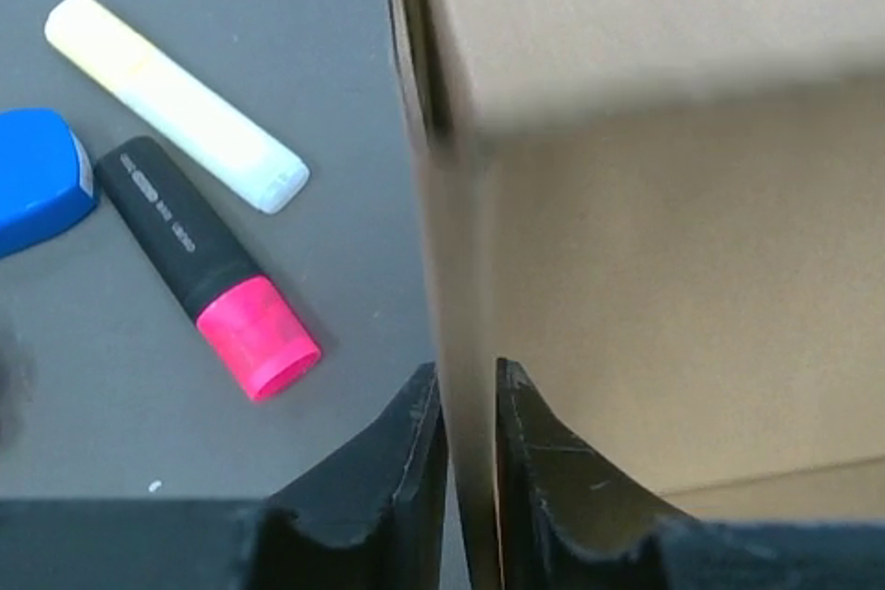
<question>To get the pink cap near (266, 349) out of the picture by the shortest sideways route, do I slide it left or right?</question>
<answer>left</answer>
<question>Pushed sideways the long way to the frame's border, which border does the pink cap near (266, 349) hit, left or right?</question>
<answer>right</answer>
